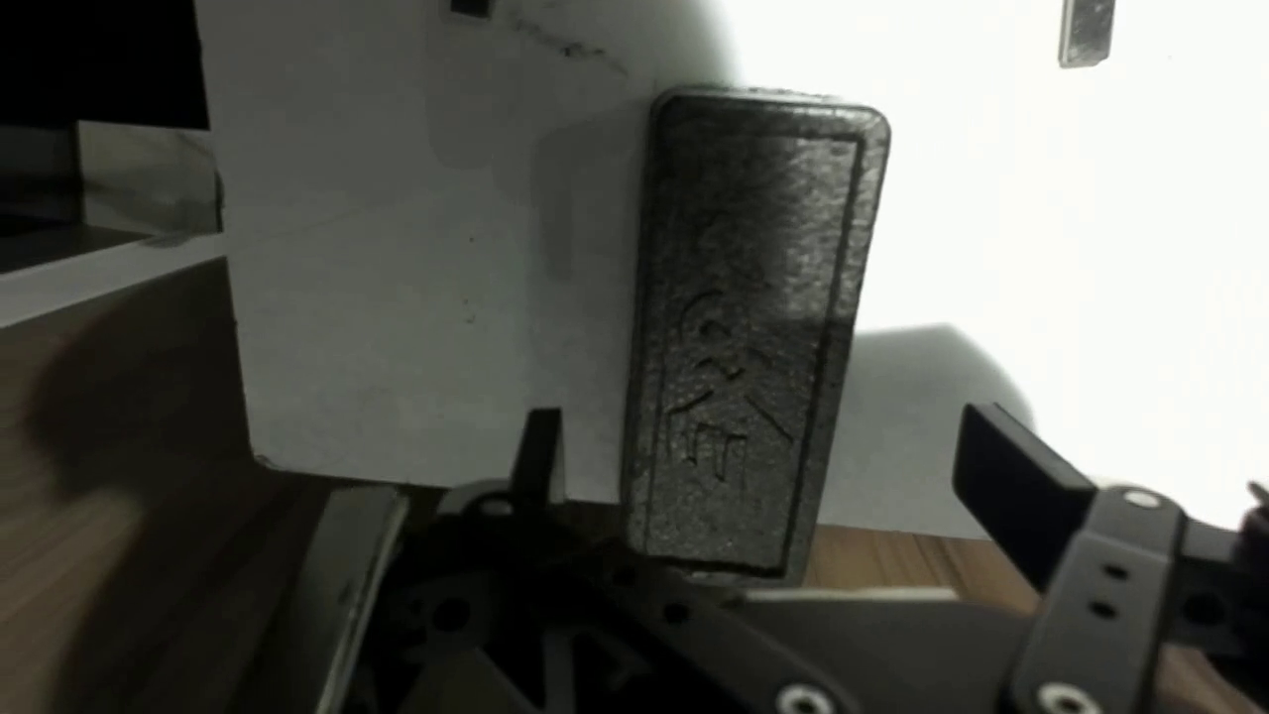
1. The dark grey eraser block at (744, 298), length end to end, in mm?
Approximately 127mm.
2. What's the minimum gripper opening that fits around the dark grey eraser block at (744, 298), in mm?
Approximately 55mm.
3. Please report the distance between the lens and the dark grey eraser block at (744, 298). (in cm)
Approximately 18.1cm.
